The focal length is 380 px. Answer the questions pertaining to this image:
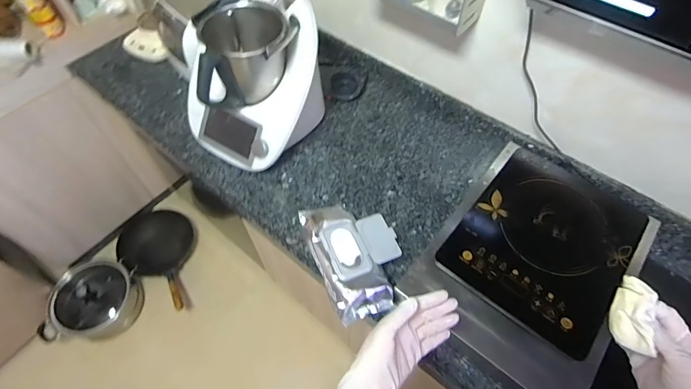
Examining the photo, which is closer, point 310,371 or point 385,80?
point 385,80

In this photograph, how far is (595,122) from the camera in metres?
0.80

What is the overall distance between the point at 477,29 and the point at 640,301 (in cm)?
61.5

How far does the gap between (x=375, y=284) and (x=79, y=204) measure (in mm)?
1353

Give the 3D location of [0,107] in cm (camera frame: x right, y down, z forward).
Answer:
(-102.2, -25.8, 112.3)

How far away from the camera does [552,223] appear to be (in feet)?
2.34

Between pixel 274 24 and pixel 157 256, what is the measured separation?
1.15 meters

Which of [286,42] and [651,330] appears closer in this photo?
[651,330]

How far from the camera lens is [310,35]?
0.81 metres

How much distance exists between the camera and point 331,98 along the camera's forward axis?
1.07m

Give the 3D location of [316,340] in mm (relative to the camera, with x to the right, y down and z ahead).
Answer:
(-121, 615, 1601)

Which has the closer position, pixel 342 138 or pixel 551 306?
pixel 551 306

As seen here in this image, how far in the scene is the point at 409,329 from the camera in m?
0.48

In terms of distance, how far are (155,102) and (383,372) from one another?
38.76 inches

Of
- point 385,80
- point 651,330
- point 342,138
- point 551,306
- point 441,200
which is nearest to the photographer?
point 651,330

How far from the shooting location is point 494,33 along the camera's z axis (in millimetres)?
790

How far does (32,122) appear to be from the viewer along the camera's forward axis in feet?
3.93

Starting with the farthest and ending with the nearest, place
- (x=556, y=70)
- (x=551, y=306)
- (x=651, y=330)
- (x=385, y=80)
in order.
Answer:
(x=385, y=80) > (x=556, y=70) > (x=551, y=306) > (x=651, y=330)

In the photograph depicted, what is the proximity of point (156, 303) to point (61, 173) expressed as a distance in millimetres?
595

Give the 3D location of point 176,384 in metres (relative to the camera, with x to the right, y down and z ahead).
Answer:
(-0.638, 0.719, 1.430)

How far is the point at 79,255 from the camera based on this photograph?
1.62 metres

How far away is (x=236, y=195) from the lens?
0.90 meters

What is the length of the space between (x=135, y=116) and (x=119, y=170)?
59.0 centimetres
